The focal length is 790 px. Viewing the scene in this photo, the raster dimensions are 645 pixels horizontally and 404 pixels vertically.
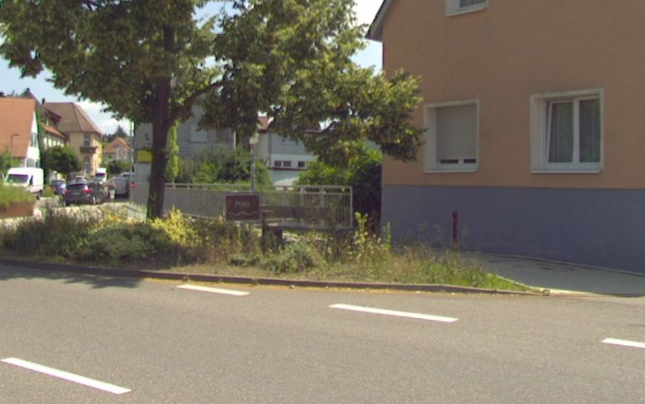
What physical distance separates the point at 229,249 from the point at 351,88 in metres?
3.27

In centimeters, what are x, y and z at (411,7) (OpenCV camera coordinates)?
(196, -424, 1785)

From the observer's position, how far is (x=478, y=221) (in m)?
16.6

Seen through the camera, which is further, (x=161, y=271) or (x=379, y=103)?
(x=379, y=103)

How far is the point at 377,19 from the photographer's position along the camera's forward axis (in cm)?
1843

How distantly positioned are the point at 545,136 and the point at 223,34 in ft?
21.5

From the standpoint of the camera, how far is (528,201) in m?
15.7

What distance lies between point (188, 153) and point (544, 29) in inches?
1813

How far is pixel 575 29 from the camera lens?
1488 cm

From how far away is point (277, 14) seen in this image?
13460mm

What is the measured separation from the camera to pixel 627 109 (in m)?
14.2

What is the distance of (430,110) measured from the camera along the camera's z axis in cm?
1760

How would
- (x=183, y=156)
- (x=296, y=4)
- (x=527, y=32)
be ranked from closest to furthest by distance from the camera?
(x=296, y=4) < (x=527, y=32) < (x=183, y=156)

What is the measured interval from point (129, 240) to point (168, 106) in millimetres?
3712

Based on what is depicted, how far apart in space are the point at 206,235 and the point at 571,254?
6965 mm

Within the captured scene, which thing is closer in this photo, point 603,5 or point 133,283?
point 133,283

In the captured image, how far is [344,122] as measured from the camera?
1330 centimetres

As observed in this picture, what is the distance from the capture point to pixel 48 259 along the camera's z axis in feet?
40.3

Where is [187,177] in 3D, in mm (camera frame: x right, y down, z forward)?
(-9565, -1654, 54981)

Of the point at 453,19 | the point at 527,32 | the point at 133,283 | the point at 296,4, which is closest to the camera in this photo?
the point at 133,283

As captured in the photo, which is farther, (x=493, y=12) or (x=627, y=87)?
(x=493, y=12)

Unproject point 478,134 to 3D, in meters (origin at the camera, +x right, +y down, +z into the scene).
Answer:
(3.17, -1.35, 16.54)

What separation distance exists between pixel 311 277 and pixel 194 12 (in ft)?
15.0
